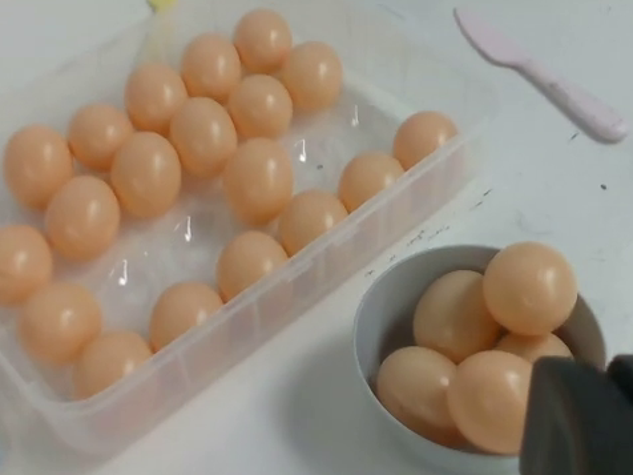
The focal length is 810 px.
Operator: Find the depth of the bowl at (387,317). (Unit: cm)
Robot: 42.9 cm.
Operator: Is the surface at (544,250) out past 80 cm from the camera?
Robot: No.
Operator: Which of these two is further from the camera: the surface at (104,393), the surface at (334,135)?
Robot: The surface at (334,135).
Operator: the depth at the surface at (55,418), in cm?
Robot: 37.2 cm.
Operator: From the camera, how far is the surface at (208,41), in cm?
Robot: 55.1 cm.
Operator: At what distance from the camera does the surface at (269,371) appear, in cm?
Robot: 44.4 cm.
